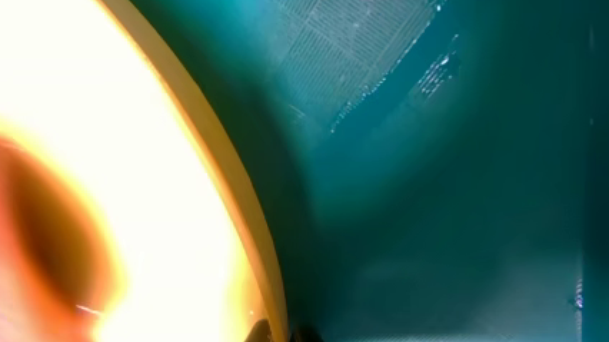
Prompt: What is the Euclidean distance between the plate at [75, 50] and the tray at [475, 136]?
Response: Roughly 73 millimeters.

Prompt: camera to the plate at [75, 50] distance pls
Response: Close to 86 millimeters.

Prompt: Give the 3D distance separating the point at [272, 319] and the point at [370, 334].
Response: 21 millimeters

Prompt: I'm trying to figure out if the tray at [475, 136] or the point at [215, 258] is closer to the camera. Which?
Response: Pretty sure it's the tray at [475, 136].

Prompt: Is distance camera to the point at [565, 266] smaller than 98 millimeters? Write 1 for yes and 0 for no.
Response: 1

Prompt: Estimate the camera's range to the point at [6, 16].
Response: Close to 87 millimeters.

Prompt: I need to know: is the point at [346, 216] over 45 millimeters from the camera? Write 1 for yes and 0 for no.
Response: 1

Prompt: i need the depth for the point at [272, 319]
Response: The depth is 88 millimeters.

